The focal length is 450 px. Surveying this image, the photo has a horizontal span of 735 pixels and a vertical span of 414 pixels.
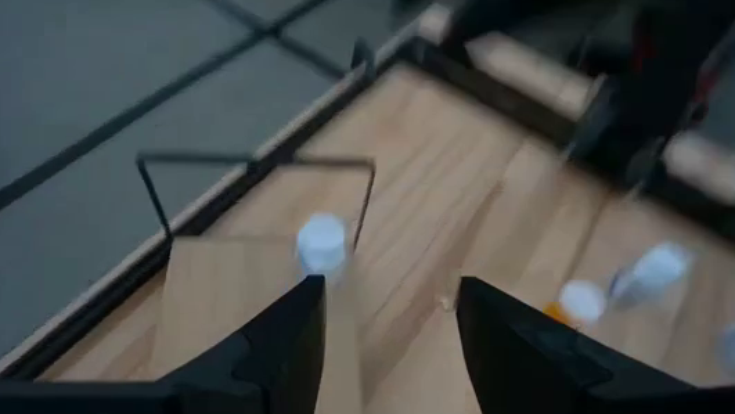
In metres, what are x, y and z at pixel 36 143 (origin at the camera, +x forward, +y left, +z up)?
(1.601, 1.207, 0.232)

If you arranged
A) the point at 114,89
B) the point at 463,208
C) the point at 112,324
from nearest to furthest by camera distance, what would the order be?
the point at 112,324, the point at 463,208, the point at 114,89

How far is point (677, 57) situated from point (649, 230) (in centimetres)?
24.1

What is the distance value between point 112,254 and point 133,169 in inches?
13.63

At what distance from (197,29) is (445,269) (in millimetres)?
1978

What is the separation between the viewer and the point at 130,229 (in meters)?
1.46

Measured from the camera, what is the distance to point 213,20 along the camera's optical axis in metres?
2.13

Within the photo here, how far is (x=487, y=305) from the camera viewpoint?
88 millimetres

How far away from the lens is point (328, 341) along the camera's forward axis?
0.44m

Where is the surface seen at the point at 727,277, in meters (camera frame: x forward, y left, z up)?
(0.608, -0.487, -0.096)

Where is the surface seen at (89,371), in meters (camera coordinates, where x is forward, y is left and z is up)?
(0.427, 0.275, -0.163)

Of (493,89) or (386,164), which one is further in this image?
(493,89)

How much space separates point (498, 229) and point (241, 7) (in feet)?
6.80

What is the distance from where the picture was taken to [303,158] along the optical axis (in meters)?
0.62

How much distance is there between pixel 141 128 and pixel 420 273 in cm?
154.1

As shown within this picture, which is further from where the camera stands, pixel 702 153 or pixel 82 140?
pixel 82 140

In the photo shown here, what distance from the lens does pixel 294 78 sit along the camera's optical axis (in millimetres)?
1987

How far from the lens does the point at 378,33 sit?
7.402 ft

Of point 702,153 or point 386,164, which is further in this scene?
point 702,153

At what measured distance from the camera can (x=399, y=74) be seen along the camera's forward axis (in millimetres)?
754

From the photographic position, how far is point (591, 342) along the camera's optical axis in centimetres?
7.2

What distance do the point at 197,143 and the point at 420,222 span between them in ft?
4.44

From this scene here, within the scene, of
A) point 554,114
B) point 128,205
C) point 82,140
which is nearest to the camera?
point 554,114
